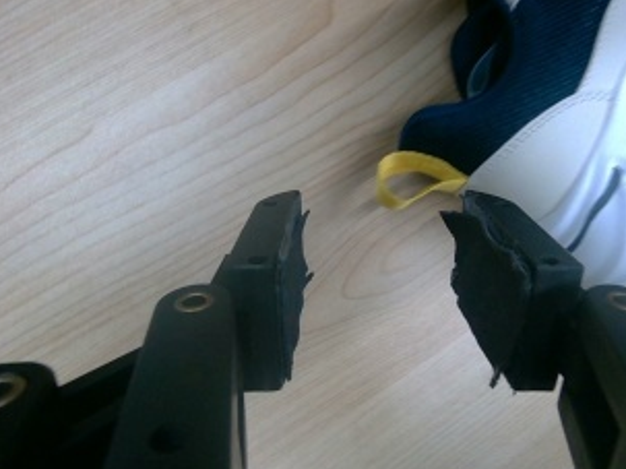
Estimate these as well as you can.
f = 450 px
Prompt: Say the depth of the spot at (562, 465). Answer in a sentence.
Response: The camera is 20.1 centimeters from the spot at (562, 465).

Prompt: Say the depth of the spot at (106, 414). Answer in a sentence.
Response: The camera is 6.9 centimeters from the spot at (106, 414).

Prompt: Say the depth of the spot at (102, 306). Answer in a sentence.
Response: The camera is 20.9 centimeters from the spot at (102, 306).

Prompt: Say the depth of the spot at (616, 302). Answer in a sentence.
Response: The camera is 7.0 centimeters from the spot at (616, 302).

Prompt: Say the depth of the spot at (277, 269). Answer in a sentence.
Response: The camera is 8.3 centimeters from the spot at (277, 269).

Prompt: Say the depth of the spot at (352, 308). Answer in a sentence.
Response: The camera is 20.9 centimeters from the spot at (352, 308).

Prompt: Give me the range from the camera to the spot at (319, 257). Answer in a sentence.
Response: The camera is 21.2 centimeters from the spot at (319, 257).

